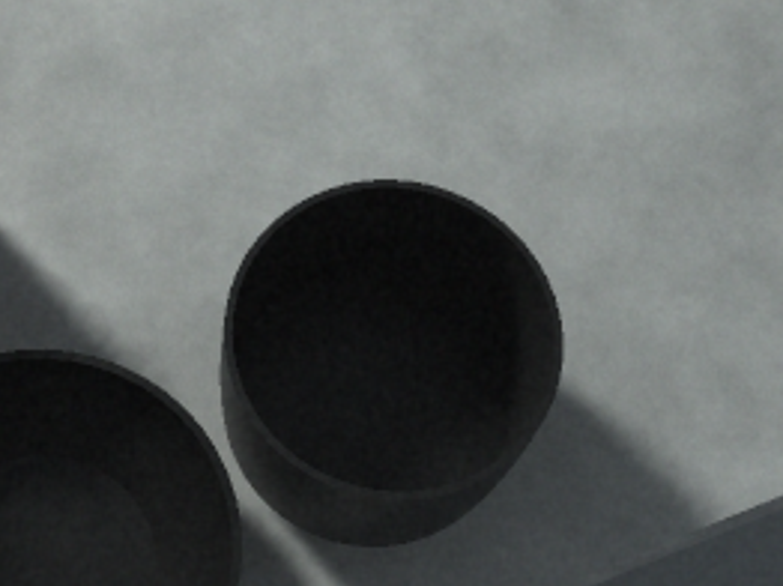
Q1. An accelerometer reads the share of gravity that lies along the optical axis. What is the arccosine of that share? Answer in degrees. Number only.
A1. 23

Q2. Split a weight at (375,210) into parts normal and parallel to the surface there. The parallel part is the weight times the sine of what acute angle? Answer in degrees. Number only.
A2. 89

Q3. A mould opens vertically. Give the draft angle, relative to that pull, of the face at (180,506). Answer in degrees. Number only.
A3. 43

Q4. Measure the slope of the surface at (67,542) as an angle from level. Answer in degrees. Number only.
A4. 0

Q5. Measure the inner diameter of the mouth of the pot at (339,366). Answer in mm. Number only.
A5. 130

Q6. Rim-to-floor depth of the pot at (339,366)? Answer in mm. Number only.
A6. 83

